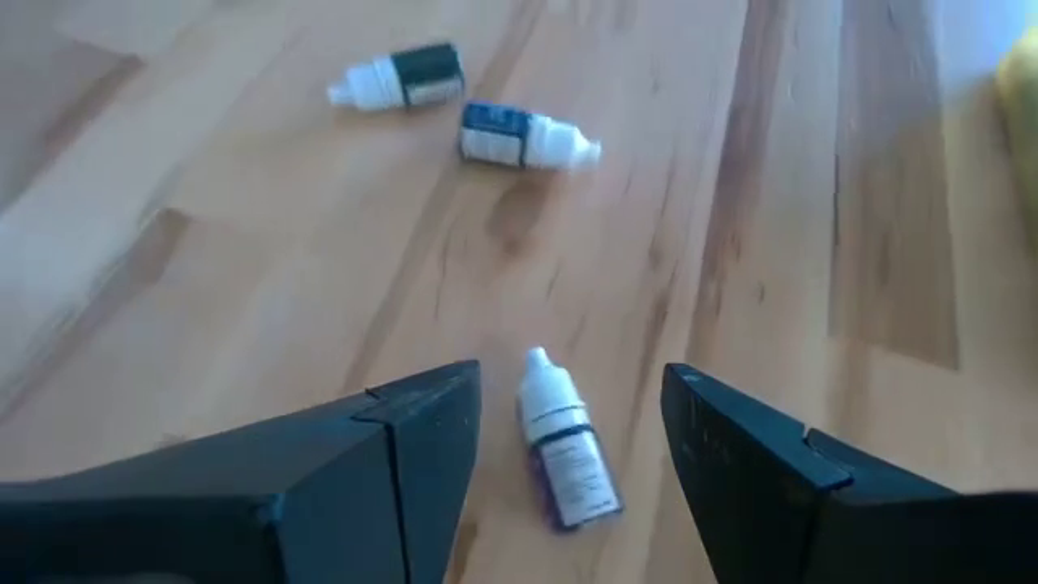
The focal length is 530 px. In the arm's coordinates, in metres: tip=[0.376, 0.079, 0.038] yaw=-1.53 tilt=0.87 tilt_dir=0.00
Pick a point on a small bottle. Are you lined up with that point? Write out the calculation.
Small bottle: at (571, 471)
Where the gripper would land if lowered straight down: (565, 420)
Offset right in the image ≈ 0.000 m
Offset up in the image ≈ -0.013 m
Image right, in the arm's axes = (cos(yaw), sin(yaw)) = (cos(-1.53), sin(-1.53)) = (0.041, -0.999)
Image up, in the arm's axes = (-sin(yaw), cos(yaw)) = (0.999, 0.041)
Move = offset right × image right + offset up × image up = 0.000 × (0.041, -0.999) + (-0.013) × (0.999, 0.041) = (-0.013, -0.001) m
Target = tip + move = (0.376, 0.079) + (-0.013, -0.001) = (0.363, 0.078) m
Distance to move = √((-0.013)² + (-0.001)²) = 0.013 m
Lined up (within 0.02 m)? 0.013 < 0.02, so yes
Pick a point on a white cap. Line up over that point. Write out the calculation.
White cap: at (553, 407)
Where the gripper would land if lowered straight down: (565, 420)
Offset right in the image ≈ -0.003 m
Offset up in the image ≈ 0.003 m
Image right, in the arm's axes = (cos(yaw), sin(yaw)) = (cos(-1.53), sin(-1.53)) = (0.041, -0.999)
Image up, in the arm's axes = (-sin(yaw), cos(yaw)) = (0.999, 0.041)
Move = offset right × image right + offset up × image up = -0.003 × (0.041, -0.999) + 0.003 × (0.999, 0.041) = (0.003, 0.003) m
Target = tip + move = (0.376, 0.079) + (0.003, 0.003) = (0.379, 0.082) m
Distance to move = √(0.003² + 0.003²) = 0.004 m
Lined up before the move (within 0.02 m)? 0.004 < 0.02, so yes
